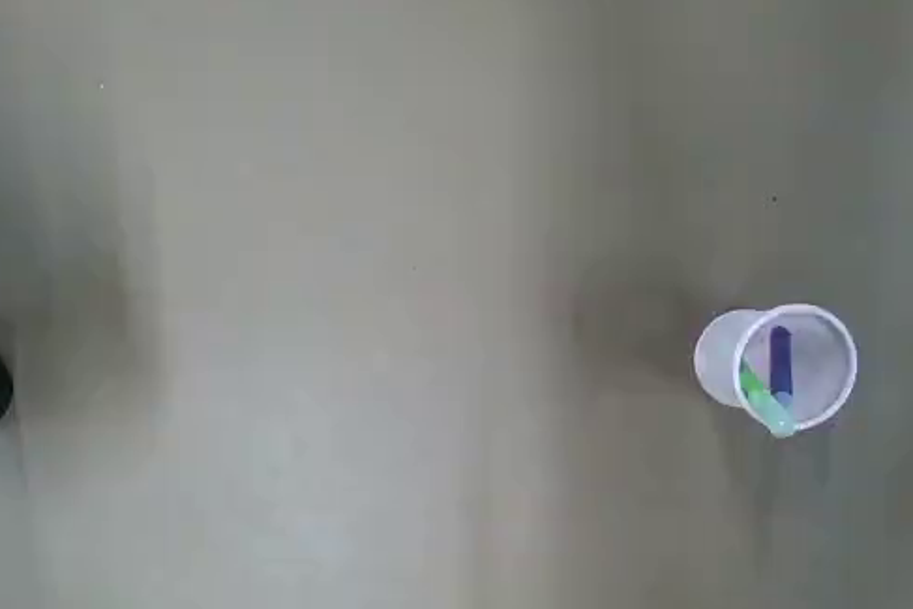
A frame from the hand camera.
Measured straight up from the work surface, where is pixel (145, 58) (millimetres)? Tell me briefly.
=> Its height is 0 mm.
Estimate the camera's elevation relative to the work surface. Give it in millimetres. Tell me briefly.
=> It's 611 mm up.
